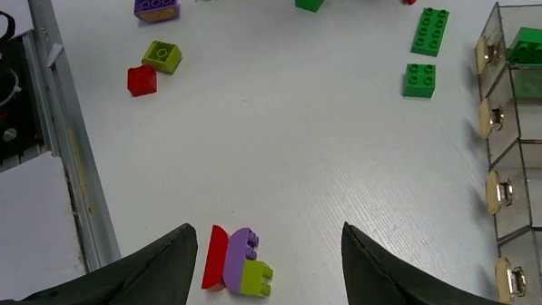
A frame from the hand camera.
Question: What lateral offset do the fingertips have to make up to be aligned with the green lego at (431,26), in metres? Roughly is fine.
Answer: right 0.18 metres

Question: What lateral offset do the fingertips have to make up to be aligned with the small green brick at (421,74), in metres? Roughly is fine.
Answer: right 0.16 metres

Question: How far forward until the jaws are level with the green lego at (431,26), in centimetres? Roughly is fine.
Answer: 35 centimetres

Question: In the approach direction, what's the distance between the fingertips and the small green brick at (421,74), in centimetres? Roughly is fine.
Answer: 27 centimetres

